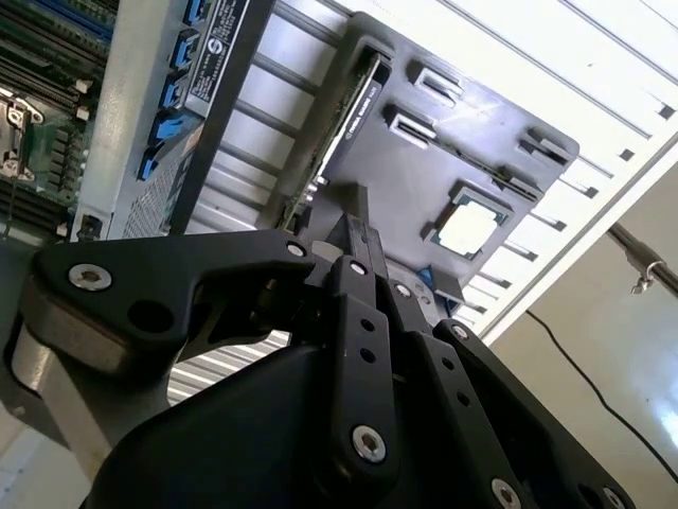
The spot at pixel <431, 156> — depth? -> 35.6cm.
Please tell me the depth of the spot at pixel <573, 194> as seen from the camera. -> 37.9cm.
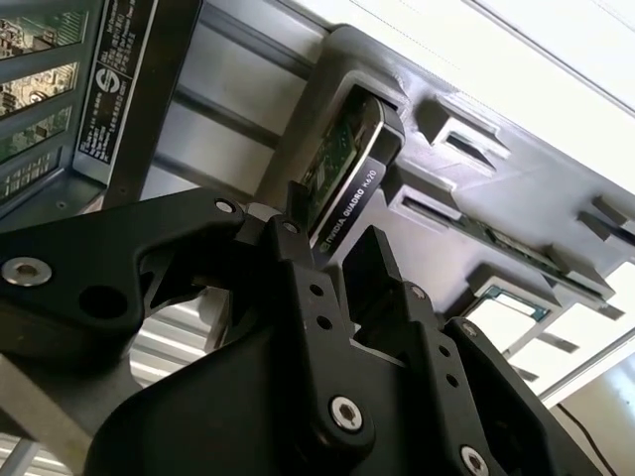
The spot at pixel <200, 227> — depth? -> 9.4cm.
Please tell me the depth of the spot at pixel <493, 67> as seen from the camera. -> 18.4cm.
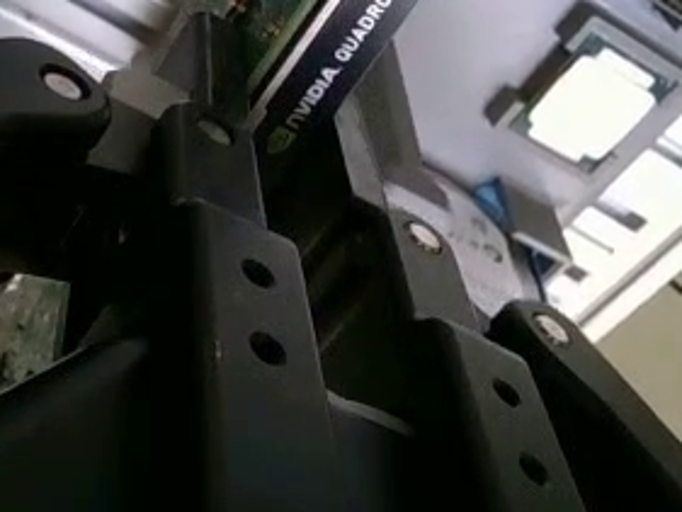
The spot at pixel <416, 239> — depth? -> 12.2cm.
Please tell me the depth of the spot at pixel <578, 66> as seen from the camera. -> 39.3cm.
